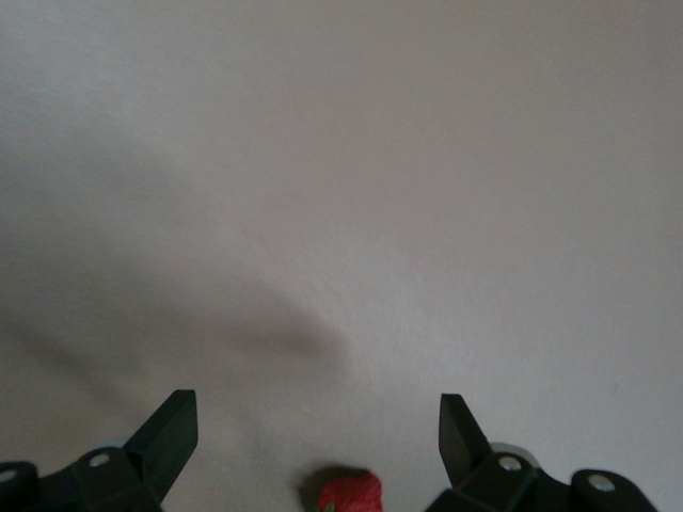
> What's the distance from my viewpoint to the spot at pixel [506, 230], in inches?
9 in
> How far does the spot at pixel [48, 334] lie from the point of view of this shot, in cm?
17 cm
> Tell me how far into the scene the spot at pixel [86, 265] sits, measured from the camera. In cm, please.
17 cm
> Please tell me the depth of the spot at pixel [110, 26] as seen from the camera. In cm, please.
17 cm
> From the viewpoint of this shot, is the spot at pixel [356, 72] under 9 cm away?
no
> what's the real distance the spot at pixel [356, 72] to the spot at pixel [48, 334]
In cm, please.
18 cm
